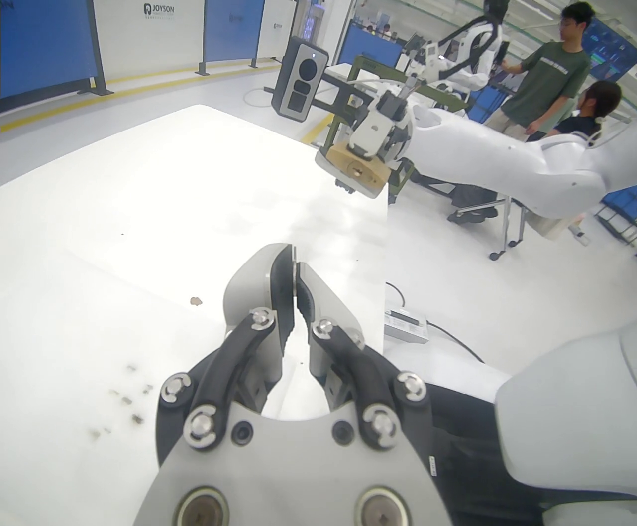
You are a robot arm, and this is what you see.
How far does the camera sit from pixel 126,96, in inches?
74.3 inches
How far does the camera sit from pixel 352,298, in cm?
35.4 centimeters
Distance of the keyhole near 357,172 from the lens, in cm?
16.1 centimeters
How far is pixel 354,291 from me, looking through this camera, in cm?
36.5 centimeters
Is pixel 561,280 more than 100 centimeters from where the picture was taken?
yes
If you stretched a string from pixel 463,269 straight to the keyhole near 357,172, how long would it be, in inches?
75.9 inches
